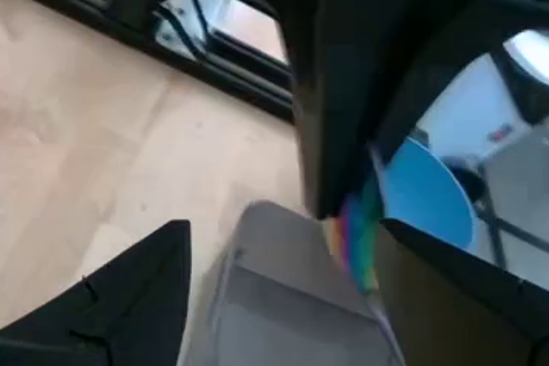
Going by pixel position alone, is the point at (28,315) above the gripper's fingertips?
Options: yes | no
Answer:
no
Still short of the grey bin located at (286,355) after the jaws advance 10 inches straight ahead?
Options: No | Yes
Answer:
No
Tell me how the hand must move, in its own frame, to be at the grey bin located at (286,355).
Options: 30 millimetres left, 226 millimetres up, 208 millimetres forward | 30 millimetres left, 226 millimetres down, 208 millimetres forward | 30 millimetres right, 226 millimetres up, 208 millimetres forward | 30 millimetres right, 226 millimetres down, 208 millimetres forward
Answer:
30 millimetres right, 226 millimetres down, 208 millimetres forward
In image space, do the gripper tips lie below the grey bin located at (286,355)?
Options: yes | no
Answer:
no
